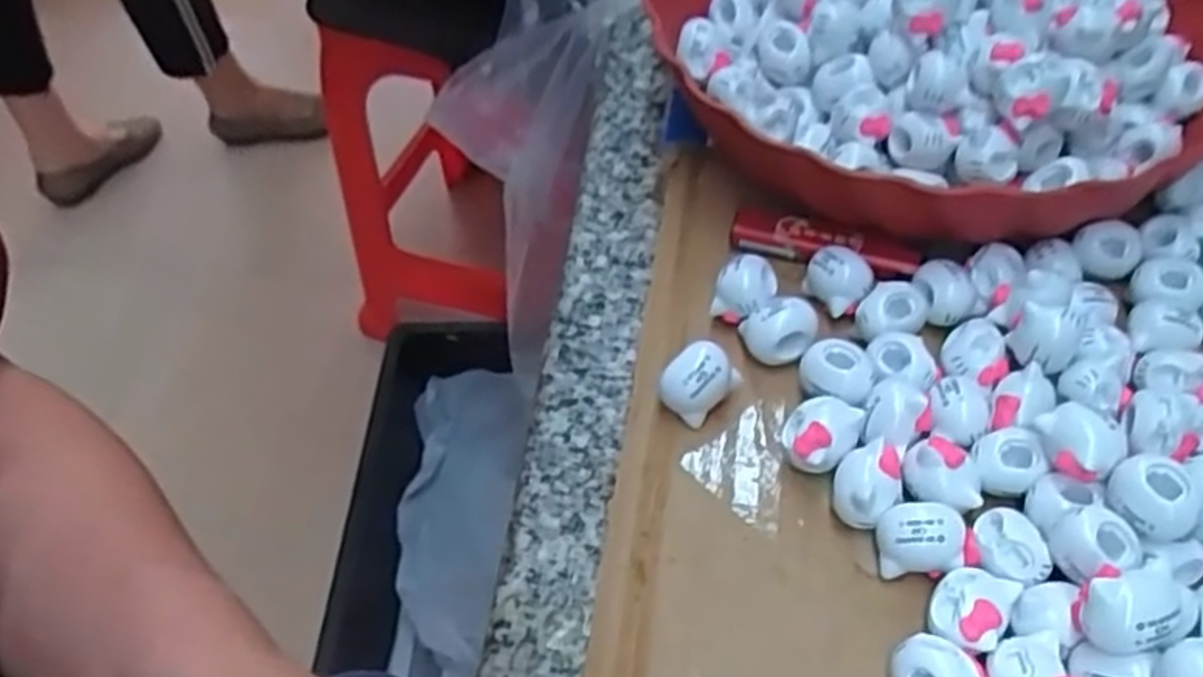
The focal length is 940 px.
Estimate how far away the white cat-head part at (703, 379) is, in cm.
31.8
